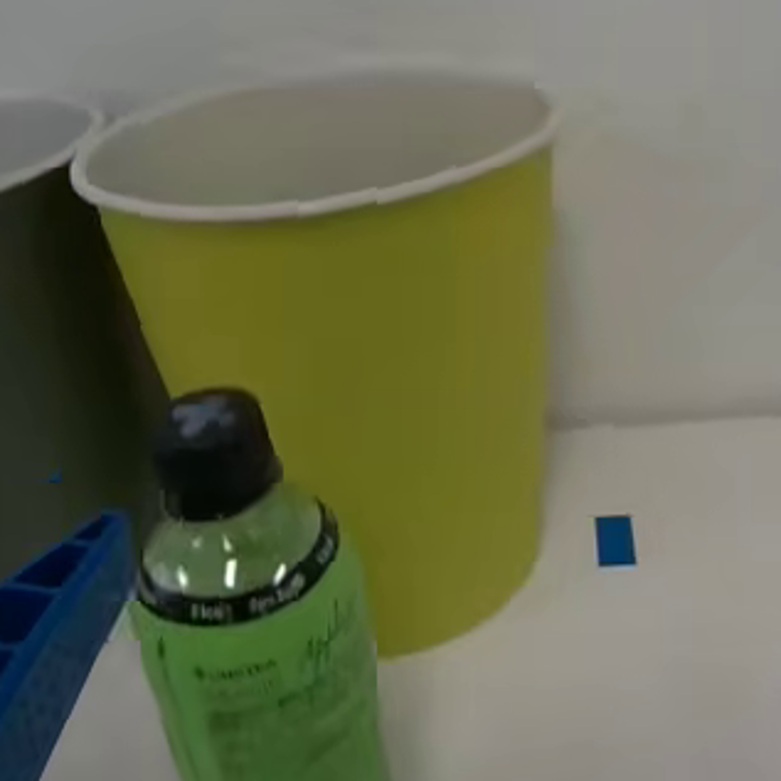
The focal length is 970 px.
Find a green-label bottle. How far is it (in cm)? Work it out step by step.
Location: (274, 740)
Endpoints: (157, 712), (375, 669)
Span in pixels = sqrt((375 - 157)^2 + (712 - 669)^2) = 222 px
True span ≈ 6.1 cm
Depth = focal length * true span / span in pixels = 970 * 6.1 / 222 = 26.7 cm
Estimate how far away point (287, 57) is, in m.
0.50
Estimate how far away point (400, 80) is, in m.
0.50
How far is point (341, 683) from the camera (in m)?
0.27
